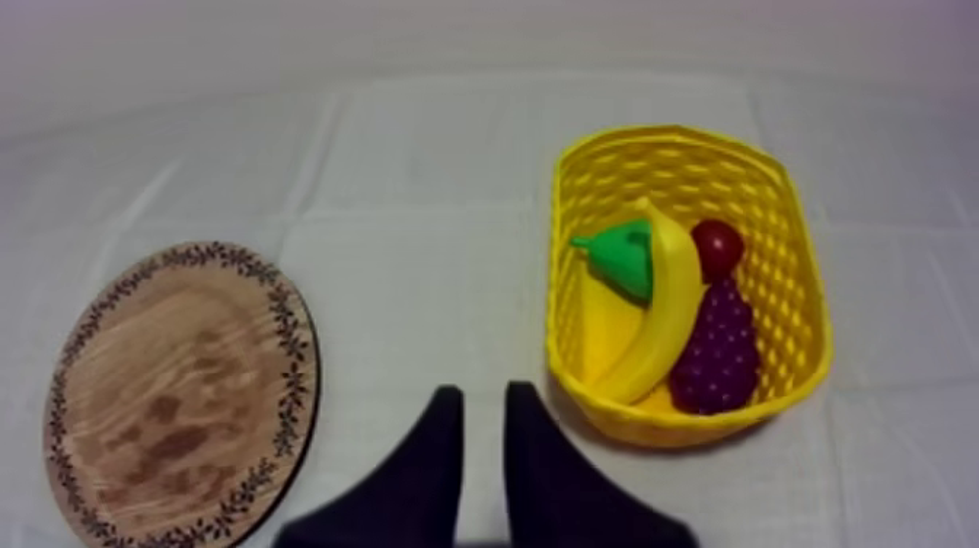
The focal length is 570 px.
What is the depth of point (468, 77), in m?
0.592
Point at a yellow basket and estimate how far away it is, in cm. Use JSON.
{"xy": [787, 219], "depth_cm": 36.9}
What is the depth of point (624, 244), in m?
0.400
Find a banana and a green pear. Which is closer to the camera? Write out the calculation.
Banana: pixel (665, 314), depth ≈ 35.9 cm
Green pear: pixel (625, 260), depth ≈ 39.9 cm
Depths: 35.9 < 39.9
Closer: banana
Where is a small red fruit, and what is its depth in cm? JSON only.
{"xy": [718, 245], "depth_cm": 40.9}
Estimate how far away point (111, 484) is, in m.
0.370
